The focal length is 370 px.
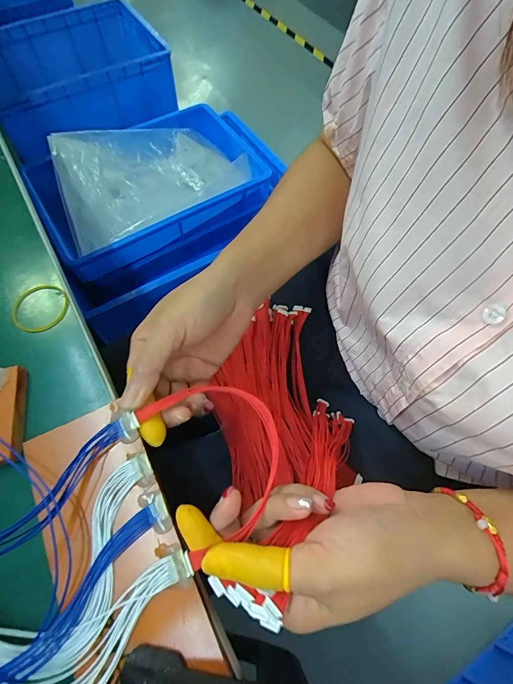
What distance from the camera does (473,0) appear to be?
181mm

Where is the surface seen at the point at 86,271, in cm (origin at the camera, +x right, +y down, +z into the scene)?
(-30.5, -12.6, 66.2)

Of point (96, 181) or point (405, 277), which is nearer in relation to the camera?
point (405, 277)

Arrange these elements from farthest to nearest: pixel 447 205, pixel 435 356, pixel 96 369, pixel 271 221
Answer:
1. pixel 271 221
2. pixel 96 369
3. pixel 435 356
4. pixel 447 205

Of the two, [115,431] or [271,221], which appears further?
[271,221]

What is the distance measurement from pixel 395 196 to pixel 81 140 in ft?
2.36

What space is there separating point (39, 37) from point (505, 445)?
5.125 feet

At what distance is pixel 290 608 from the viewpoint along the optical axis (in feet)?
0.67

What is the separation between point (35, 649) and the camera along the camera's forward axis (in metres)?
0.20

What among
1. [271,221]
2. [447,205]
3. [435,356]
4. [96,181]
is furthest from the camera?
[96,181]

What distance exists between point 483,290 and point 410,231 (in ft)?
0.19

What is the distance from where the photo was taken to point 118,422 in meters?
0.26

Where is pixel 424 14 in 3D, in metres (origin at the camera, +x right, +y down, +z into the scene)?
(0.091, -0.177, 0.201)

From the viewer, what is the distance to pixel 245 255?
319mm

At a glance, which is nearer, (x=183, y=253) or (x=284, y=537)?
(x=284, y=537)

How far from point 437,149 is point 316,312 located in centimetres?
24.8

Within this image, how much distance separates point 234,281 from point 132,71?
40.86 inches

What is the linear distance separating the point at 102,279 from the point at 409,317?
628mm

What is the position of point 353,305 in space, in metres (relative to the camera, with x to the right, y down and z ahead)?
(0.091, -0.034, 0.345)

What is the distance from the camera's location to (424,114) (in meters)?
0.21

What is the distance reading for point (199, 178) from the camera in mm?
802

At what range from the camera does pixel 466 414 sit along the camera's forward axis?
23.4 centimetres

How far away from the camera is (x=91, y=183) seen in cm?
70.6
